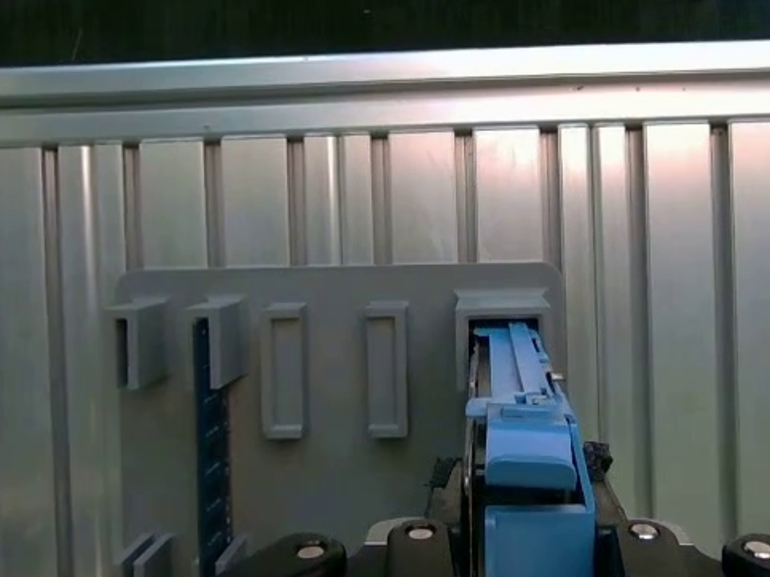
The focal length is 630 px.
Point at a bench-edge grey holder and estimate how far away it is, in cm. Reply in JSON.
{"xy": [139, 321], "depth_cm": 26.8}
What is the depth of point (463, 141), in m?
0.297
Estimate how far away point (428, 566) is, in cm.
9.7
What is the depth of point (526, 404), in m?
0.149
